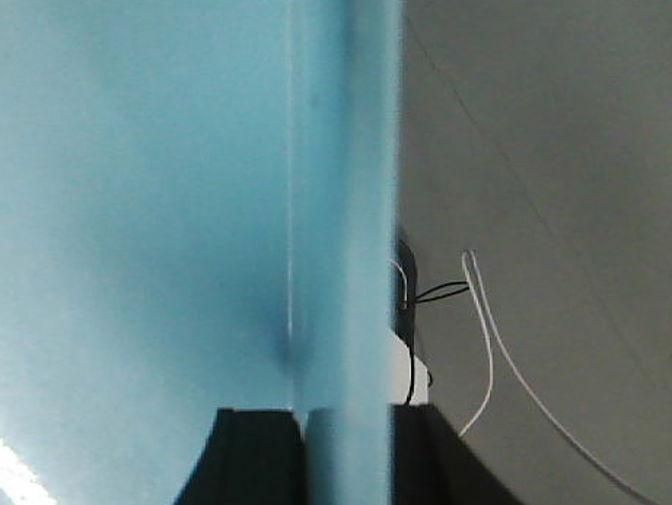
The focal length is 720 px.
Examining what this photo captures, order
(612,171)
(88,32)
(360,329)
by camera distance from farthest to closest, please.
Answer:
(612,171) > (88,32) > (360,329)

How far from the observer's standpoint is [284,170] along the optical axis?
153mm

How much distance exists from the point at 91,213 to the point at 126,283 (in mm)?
17

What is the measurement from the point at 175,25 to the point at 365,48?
48 millimetres

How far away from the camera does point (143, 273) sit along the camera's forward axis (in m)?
0.152

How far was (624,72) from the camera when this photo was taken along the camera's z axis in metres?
1.110

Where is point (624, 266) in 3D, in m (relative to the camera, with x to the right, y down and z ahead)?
(0.444, 0.022, 1.116)

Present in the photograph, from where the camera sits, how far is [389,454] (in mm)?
93

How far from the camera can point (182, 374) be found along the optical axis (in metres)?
0.157

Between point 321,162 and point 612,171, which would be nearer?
point 321,162

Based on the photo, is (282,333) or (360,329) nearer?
(360,329)

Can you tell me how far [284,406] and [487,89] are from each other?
1.066m

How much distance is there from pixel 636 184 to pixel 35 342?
3.618 ft

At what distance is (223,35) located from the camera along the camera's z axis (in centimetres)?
14.6

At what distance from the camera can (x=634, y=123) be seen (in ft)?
3.669

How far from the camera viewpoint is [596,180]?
3.689ft

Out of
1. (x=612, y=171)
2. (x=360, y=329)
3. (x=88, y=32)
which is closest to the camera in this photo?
(x=360, y=329)

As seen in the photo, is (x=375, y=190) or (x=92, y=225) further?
(x=92, y=225)

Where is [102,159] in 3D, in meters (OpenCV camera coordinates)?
(-0.048, -0.019, 0.147)

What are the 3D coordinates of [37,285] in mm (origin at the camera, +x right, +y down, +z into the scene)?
(-64, 7, 151)

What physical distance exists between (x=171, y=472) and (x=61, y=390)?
31mm

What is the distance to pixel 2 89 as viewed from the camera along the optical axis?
0.145m

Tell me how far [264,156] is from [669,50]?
1107 mm
